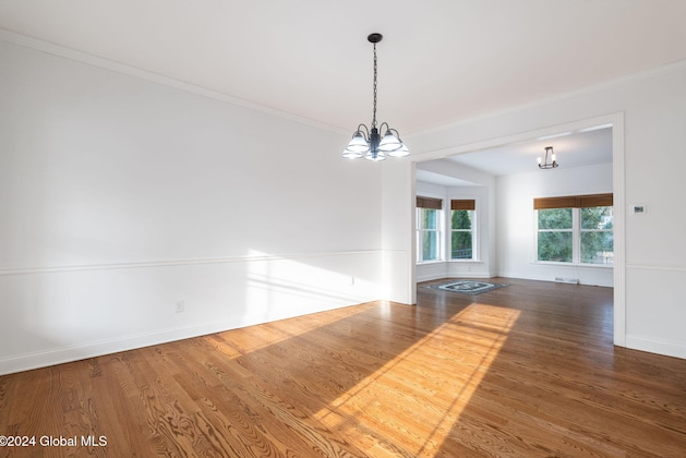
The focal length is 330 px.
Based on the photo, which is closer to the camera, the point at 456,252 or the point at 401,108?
the point at 401,108

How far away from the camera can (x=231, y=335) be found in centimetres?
373

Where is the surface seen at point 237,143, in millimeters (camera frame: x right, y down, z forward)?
(-1289, -1043, 4020)

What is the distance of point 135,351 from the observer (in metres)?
3.19

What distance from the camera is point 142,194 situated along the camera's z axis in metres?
3.33

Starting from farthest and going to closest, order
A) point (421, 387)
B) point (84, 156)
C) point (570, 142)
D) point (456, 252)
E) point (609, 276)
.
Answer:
point (456, 252)
point (609, 276)
point (570, 142)
point (84, 156)
point (421, 387)

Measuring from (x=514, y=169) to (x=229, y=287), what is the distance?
7.30 metres

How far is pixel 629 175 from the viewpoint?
3.34 meters

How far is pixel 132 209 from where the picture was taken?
3.27 metres

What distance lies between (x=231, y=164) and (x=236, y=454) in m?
3.07

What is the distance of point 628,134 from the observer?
11.0ft

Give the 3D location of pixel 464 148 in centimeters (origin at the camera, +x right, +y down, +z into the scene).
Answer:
(173, -114, 468)

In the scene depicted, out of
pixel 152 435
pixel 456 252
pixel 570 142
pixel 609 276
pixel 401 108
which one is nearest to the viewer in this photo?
pixel 152 435

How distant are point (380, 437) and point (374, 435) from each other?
0.11 feet

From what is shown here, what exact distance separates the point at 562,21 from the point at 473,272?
23.1 ft

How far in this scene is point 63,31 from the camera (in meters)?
2.72

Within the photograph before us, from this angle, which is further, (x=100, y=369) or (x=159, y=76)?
(x=159, y=76)

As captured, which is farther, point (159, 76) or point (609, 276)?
point (609, 276)

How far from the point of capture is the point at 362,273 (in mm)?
5415

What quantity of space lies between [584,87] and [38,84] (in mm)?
5313

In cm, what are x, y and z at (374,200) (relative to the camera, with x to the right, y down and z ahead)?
(54, -49, 562)

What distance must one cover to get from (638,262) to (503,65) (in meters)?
2.38

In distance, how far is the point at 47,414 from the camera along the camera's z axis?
6.86 feet
